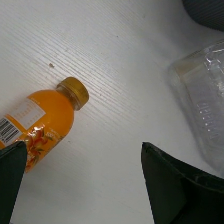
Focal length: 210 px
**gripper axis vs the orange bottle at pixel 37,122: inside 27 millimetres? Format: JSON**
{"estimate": false}

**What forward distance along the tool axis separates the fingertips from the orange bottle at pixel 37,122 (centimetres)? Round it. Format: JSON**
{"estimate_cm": 5}

